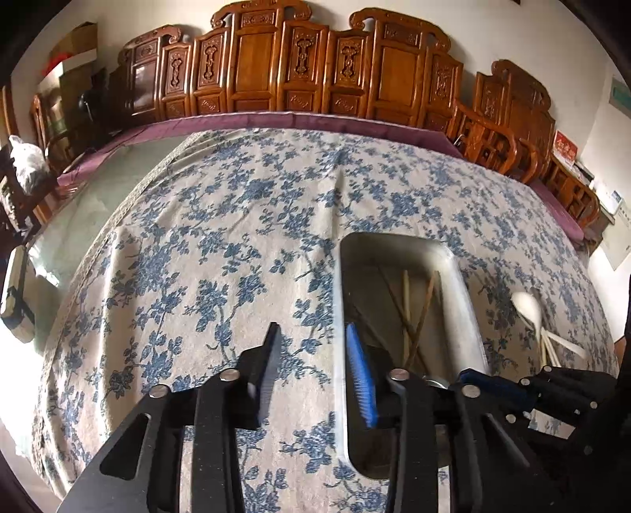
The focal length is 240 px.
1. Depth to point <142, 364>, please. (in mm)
177 mm
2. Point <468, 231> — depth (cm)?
33.4 cm
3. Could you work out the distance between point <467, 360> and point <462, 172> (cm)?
49.5 cm
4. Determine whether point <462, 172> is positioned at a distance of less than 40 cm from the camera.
no
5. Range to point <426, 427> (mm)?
53 mm
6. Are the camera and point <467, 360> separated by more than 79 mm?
yes
